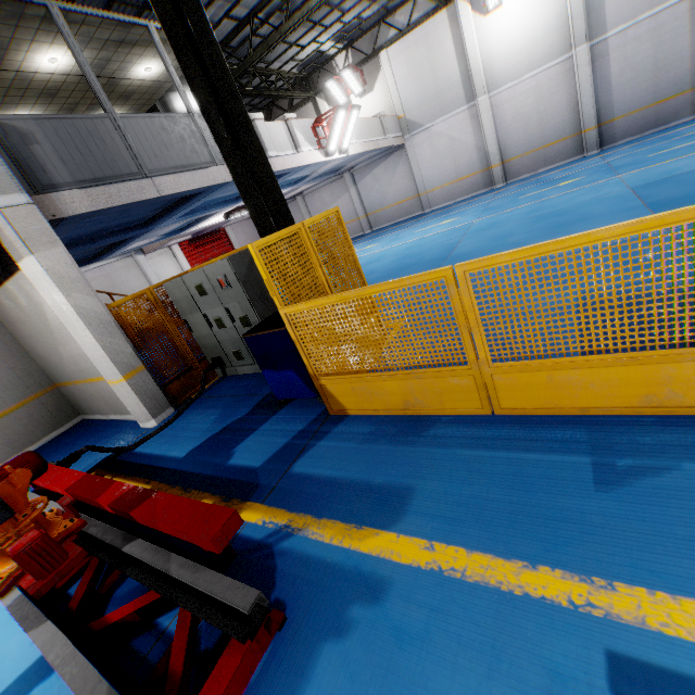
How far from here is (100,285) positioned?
16.7m

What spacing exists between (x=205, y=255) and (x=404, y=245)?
46.0ft

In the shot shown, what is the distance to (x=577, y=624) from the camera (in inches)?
69.0

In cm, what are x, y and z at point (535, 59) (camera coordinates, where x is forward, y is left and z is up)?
(1500, -813, 1245)

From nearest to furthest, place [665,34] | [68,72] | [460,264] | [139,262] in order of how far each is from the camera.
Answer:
[460,264] → [68,72] → [665,34] → [139,262]

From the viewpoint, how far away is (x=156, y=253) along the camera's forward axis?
19.1m

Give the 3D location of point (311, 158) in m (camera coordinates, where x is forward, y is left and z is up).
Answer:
(11.79, 1.23, 6.43)

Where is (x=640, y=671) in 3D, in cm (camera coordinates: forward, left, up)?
(154, -129, -143)

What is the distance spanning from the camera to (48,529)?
3521mm

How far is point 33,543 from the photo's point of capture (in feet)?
9.85

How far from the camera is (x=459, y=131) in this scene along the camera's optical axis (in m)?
17.5

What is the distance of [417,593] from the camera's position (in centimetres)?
217

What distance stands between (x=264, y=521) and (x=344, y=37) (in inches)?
852

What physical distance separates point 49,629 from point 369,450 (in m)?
2.79

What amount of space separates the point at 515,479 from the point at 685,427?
48.1 inches

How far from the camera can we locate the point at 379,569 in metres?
2.40

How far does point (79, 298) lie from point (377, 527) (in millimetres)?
5904

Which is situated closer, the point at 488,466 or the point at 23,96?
the point at 488,466

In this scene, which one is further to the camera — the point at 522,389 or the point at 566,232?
the point at 566,232

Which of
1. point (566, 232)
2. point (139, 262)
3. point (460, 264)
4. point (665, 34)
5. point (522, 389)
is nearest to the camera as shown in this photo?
point (460, 264)

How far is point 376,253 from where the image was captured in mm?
14133

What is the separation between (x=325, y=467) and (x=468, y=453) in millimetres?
1429

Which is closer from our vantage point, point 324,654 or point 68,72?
point 324,654
